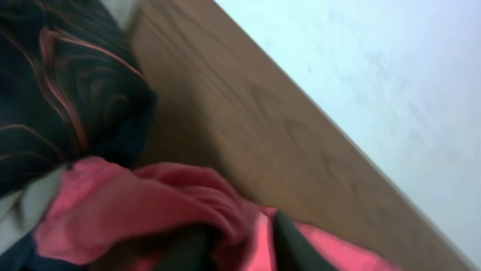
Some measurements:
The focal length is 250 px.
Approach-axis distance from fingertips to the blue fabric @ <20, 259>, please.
Still 0.044 meters.
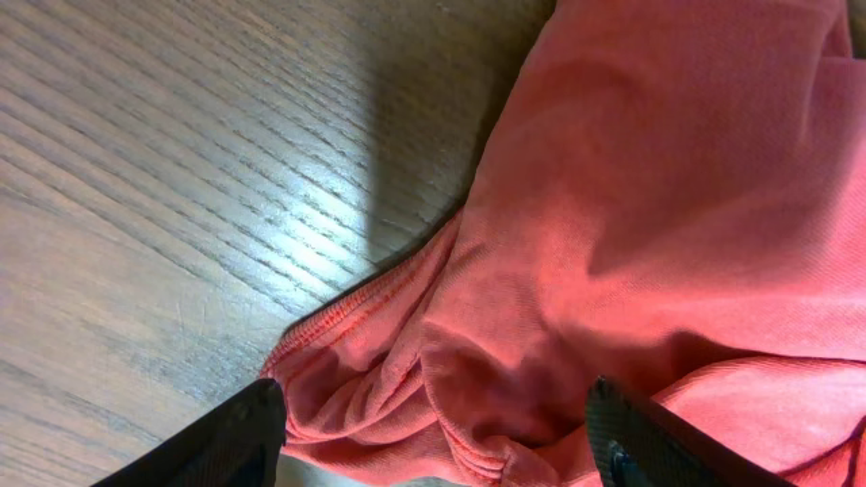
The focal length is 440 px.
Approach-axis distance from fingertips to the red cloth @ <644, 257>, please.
Still 0.028 meters.
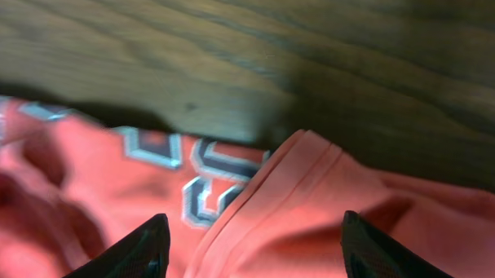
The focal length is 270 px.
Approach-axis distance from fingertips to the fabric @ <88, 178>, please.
Still 0.054 meters.
